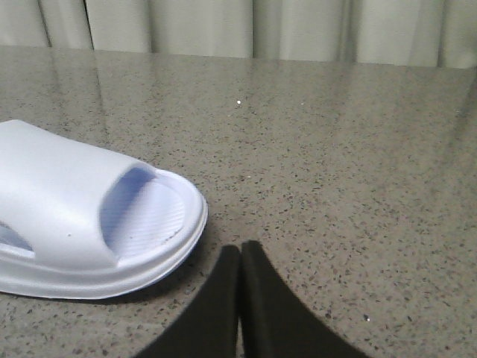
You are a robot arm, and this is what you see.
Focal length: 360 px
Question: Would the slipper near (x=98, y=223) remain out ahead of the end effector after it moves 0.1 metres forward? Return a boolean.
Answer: false

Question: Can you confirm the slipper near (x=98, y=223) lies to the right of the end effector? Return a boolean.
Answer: false

